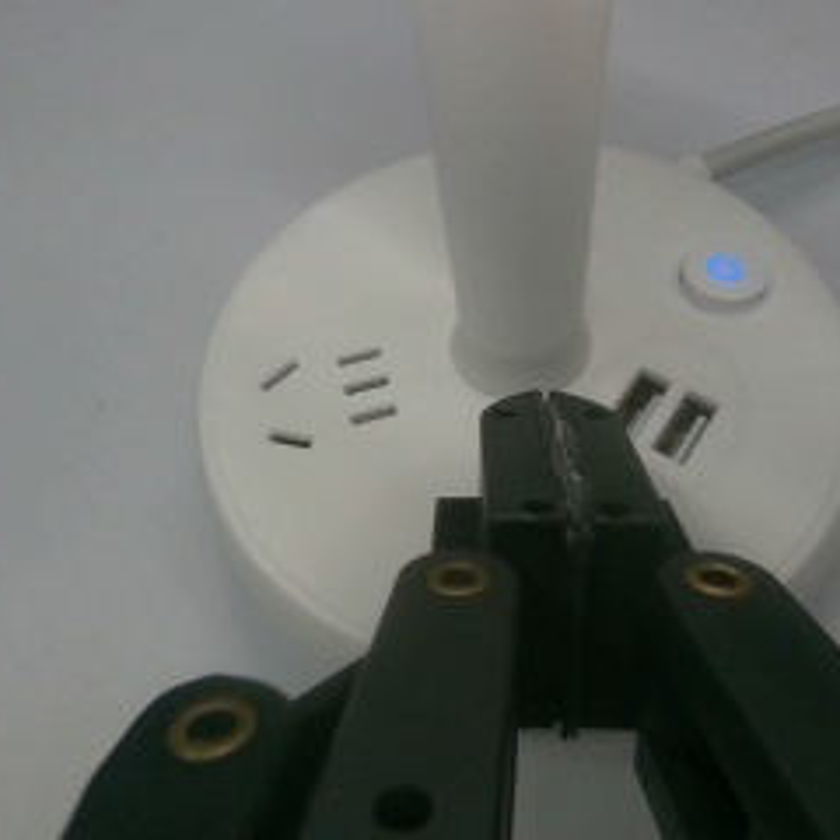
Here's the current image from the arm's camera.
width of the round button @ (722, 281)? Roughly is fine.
14 mm
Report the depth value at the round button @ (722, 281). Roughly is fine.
136 mm
